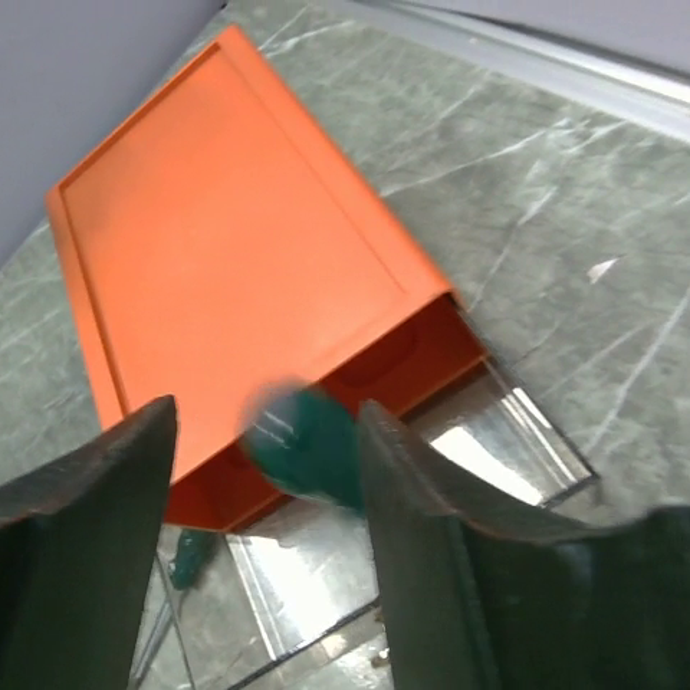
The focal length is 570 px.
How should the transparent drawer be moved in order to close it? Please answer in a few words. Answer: Push it gently straight inward.
How far ahead, along the approach direction, is the point at (306, 443) from the gripper fingers? No need to be exact. Answer: The approach-axis offset between the TCP and the point at (306, 443) is 0.03 metres.
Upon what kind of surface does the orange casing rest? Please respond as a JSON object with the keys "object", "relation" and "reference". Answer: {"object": "orange casing", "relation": "on", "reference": "grey marble-patterned surface"}
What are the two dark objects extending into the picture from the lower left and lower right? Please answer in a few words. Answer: The gripper's fingers
